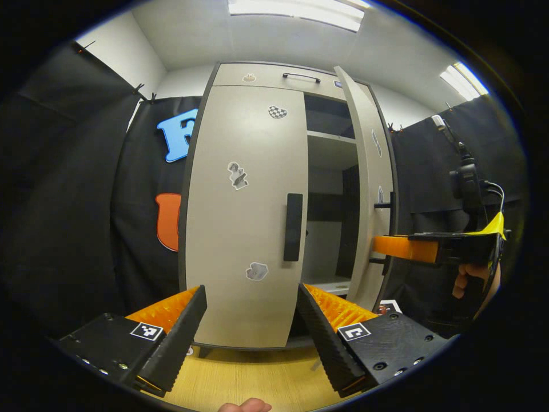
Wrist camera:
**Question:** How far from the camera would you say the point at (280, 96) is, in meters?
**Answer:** Somewhere near 0.381 m.

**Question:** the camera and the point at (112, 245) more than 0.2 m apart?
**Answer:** Yes.

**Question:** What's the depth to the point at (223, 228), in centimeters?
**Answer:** 33.5 cm.

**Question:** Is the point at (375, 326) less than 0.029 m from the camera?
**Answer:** No.

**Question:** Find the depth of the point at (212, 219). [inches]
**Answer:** About 13.1 in.

